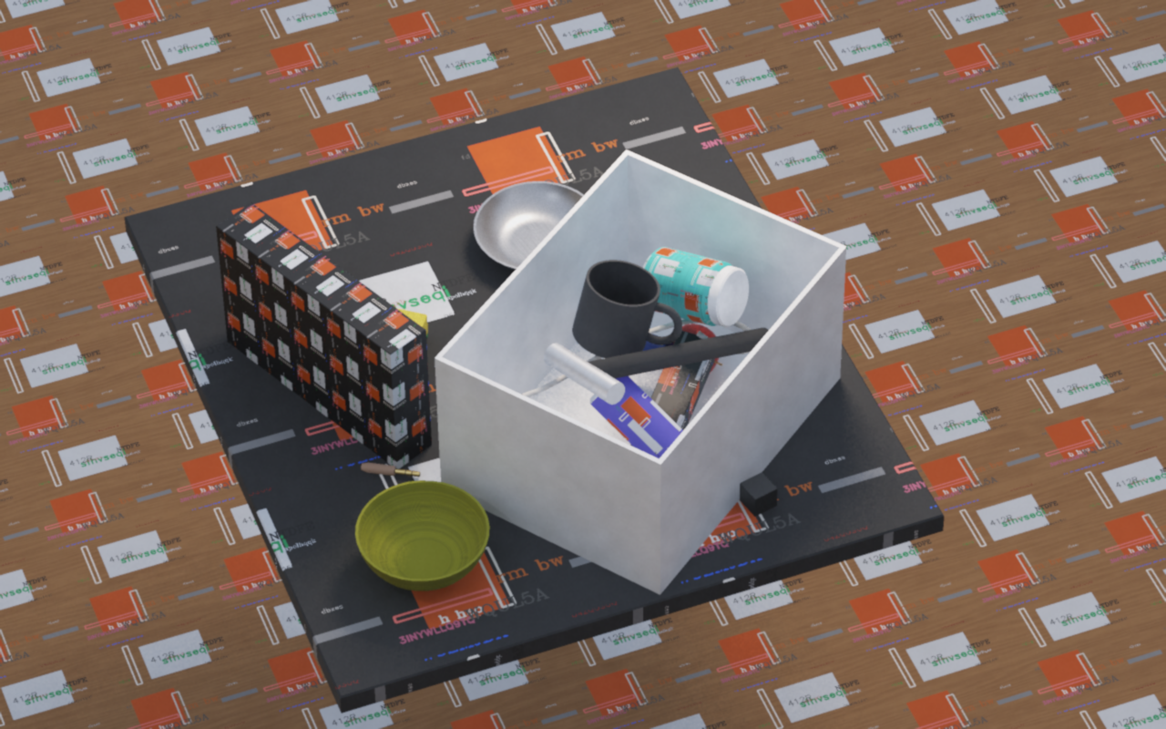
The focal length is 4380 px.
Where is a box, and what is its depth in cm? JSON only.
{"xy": [325, 335], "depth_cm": 505.0}
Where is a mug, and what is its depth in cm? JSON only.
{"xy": [619, 310], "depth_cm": 496.7}
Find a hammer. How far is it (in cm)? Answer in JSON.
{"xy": [645, 361], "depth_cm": 496.3}
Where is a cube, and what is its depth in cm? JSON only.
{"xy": [758, 494], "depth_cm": 502.8}
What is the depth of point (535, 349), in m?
5.139
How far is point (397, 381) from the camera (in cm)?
499.9
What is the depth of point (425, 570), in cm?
498.9
